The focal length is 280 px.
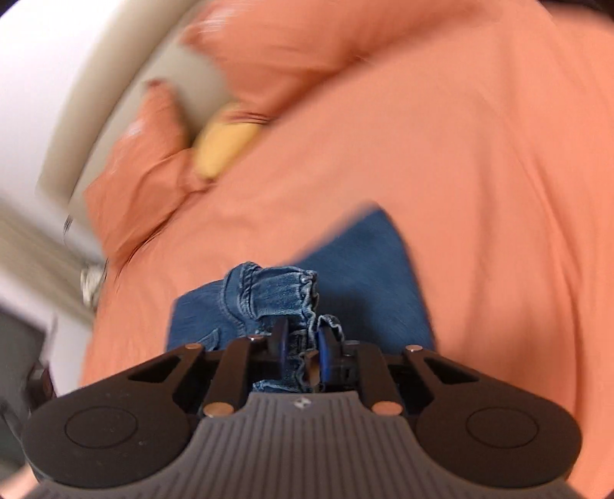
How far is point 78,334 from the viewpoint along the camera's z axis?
59.96 inches

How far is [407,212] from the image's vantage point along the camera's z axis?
29.7cm

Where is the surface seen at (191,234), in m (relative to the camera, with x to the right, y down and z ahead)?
(-0.270, -0.060, 0.658)

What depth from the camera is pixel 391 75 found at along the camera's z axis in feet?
1.419

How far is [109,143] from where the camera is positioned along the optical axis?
2.848 ft

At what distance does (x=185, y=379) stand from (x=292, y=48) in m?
0.626

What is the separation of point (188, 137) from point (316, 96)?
17.45 inches

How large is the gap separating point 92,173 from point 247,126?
884mm

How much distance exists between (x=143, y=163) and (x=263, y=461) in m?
0.843

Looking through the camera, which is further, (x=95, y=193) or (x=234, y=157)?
(x=95, y=193)

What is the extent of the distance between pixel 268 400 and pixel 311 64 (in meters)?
0.617

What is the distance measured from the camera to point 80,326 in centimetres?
155.8

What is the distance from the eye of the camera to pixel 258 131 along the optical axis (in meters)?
0.633

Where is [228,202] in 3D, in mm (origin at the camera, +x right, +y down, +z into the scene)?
(-160, -121, 592)

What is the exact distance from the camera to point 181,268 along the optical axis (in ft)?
2.029

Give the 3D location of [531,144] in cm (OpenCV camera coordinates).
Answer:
(24.5, -12.4, 22.0)

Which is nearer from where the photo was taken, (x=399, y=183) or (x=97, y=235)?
(x=399, y=183)

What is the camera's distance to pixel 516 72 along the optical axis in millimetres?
258

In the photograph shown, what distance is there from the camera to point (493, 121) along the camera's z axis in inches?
10.41

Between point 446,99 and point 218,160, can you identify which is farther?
point 218,160

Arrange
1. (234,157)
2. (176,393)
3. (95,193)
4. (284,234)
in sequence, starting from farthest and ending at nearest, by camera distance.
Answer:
(95,193), (234,157), (284,234), (176,393)

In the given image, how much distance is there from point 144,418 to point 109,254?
44.89 inches

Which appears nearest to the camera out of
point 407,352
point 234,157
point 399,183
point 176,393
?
point 176,393
